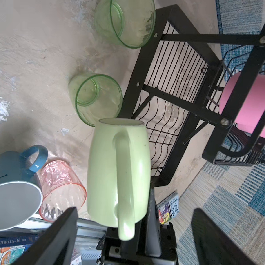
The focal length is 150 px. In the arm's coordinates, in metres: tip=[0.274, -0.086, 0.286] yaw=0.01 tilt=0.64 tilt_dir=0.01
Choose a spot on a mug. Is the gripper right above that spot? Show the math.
Mug: at (118, 168)
Where the gripper would land: (50, 104)
Gap right in the picture: about 0.015 m
Gap up in the picture: about -0.002 m
Picture right, in the arm's axes = (cos(yaw), sin(yaw)) = (cos(0.01), sin(0.01)) = (1.000, 0.010)
Picture up, in the arm's axes = (-sin(yaw), cos(yaw)) = (-0.010, 1.000)
Move = gap right * picture right + gap up * picture up = 0.015 * (1.000, 0.010) + (-0.002) * (-0.010, 1.000) = (0.015, -0.002) m
New position = tip + move = (0.274, -0.086) + (0.015, -0.002) = (0.289, -0.088) m
Length of the move = sqrt(0.015^2 + (-0.002)^2) = 0.015 m
Lined up (within 0.02 m)? 0.015 < 0.02, so yes
